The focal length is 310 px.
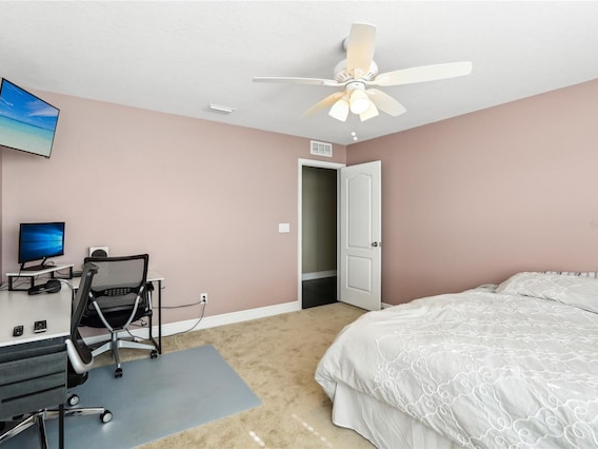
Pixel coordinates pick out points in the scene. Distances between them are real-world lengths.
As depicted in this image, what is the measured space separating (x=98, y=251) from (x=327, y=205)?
463cm

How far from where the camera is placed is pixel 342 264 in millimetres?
4838

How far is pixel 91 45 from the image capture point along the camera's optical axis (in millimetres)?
2065

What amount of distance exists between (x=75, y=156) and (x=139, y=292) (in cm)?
152

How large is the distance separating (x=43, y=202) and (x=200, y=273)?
167 centimetres

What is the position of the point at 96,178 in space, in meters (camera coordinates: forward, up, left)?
(3.04, 0.46, 2.05)

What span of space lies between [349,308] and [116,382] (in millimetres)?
3072

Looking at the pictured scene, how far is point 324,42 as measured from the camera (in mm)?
2035

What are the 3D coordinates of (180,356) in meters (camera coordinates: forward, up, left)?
(2.91, -1.26, 1.13)

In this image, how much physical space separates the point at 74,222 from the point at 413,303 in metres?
3.19

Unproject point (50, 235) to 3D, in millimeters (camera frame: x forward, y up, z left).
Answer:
(2573, -94, 2134)

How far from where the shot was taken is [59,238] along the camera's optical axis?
8.81 ft

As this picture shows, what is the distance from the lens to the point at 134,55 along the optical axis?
2193 millimetres

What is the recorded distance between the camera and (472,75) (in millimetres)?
2553

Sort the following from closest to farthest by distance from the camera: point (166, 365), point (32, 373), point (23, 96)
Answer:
point (32, 373) < point (23, 96) < point (166, 365)

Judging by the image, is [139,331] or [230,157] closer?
[139,331]

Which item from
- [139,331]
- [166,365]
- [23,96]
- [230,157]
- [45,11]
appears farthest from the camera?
[230,157]

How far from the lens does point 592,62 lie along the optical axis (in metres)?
2.38

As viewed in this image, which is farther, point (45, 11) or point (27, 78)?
point (27, 78)

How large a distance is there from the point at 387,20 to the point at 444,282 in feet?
9.60

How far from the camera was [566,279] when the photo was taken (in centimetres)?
251

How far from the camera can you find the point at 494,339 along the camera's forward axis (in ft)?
5.70

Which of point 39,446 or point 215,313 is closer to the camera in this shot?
point 39,446
